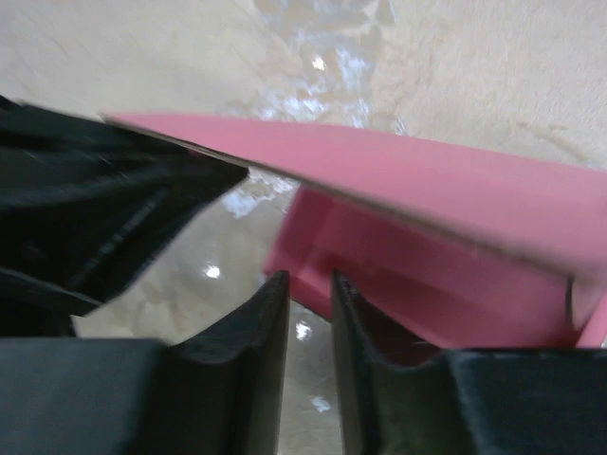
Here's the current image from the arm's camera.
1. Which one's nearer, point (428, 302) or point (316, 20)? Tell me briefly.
Of point (428, 302) and point (316, 20), the one in front from the camera's view is point (428, 302).
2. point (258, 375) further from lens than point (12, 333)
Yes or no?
no
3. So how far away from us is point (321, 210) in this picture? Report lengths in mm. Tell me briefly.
From the viewpoint of this photo, point (321, 210) is 192 mm away.
